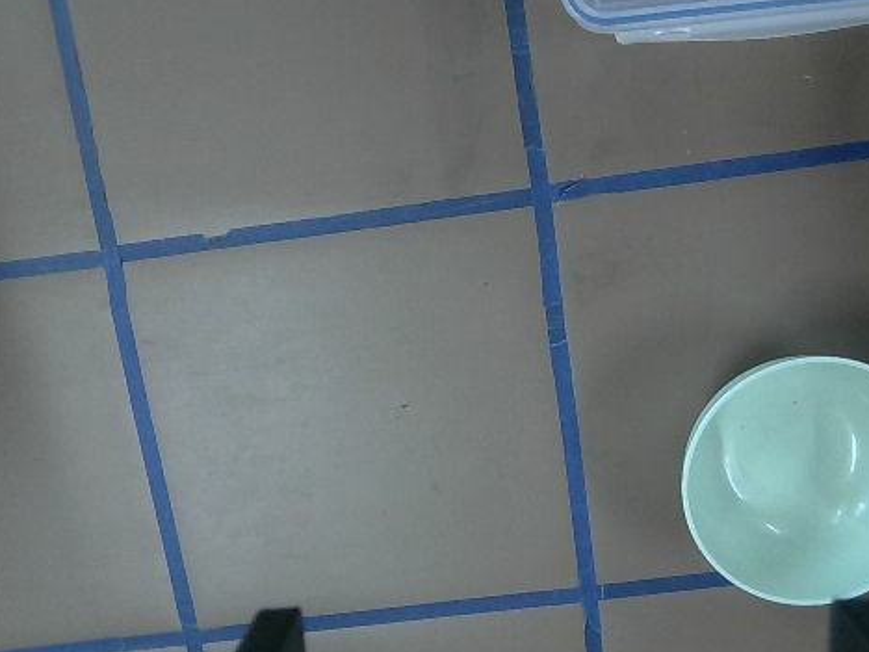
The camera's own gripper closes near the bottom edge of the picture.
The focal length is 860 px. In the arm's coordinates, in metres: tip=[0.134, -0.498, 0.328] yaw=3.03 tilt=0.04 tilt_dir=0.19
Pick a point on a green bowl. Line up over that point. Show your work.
Green bowl: at (814, 459)
Going straight down, the gripper lands at: (540, 342)
Gap right in the image ≈ 0.155 m
Gap up in the image ≈ -0.069 m
Image right, in the arm's axes = (cos(yaw), sin(yaw)) = (cos(3.03), sin(3.03)) = (-0.994, 0.111)
Image up, in the arm's axes = (-sin(yaw), cos(yaw)) = (-0.111, -0.994)
Move = gap right * image right + gap up * image up = 0.155 * (-0.994, 0.111) + (-0.069) * (-0.111, -0.994) = (-0.146, 0.086) m
New position = tip + move = (0.134, -0.498) + (-0.146, 0.086) = (-0.012, -0.412) m
Length of the move = sqrt((-0.146)^2 + 0.086^2) = 0.169 m
Lined up already (within 0.02 m)? 0.169 >= 0.02, so no
